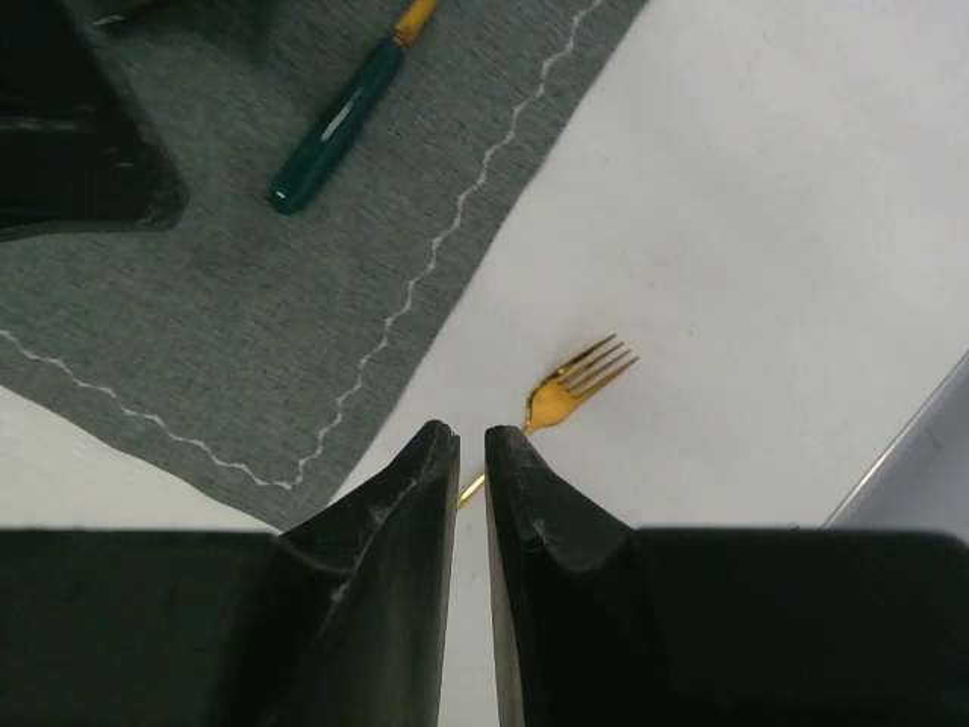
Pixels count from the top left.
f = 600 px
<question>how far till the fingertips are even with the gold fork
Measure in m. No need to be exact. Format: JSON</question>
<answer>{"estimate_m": 0.10}</answer>
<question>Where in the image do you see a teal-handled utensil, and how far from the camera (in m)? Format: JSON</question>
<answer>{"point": [336, 129], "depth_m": 0.25}</answer>
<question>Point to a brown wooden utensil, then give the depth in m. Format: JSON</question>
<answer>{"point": null, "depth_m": null}</answer>
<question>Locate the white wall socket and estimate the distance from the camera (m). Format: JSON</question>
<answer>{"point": null, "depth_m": null}</answer>
